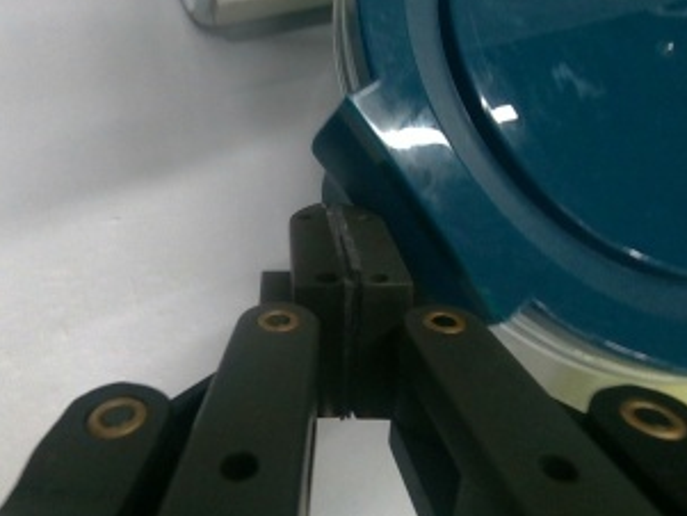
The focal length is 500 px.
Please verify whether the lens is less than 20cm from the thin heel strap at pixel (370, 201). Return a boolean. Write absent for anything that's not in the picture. absent
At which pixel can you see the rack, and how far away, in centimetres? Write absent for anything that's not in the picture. absent
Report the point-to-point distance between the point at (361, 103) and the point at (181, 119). 8.1cm
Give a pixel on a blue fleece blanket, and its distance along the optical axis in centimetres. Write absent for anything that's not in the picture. absent
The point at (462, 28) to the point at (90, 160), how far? 10.6cm
